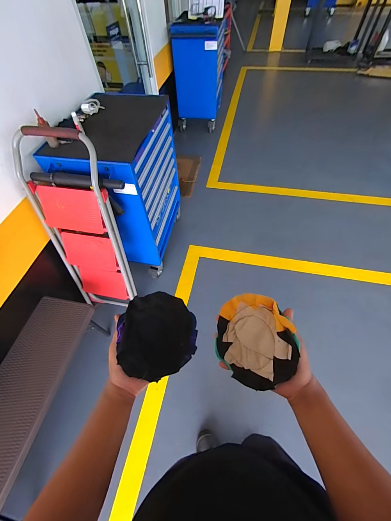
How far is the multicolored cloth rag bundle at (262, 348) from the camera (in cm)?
40.8
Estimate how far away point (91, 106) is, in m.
1.171
